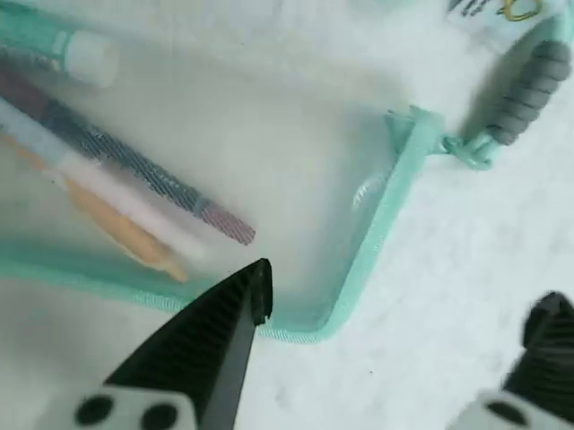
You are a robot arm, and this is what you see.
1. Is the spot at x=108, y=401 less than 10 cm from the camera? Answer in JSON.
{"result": true}
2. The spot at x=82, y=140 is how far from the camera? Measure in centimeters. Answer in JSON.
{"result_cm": 18.2}
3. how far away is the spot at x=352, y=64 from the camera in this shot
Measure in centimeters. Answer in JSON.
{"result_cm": 16.8}
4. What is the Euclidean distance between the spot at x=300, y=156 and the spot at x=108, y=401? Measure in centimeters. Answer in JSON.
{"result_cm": 13.2}
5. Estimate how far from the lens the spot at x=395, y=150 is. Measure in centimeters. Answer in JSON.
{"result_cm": 18.3}
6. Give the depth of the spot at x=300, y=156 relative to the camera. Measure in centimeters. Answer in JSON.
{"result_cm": 18.4}
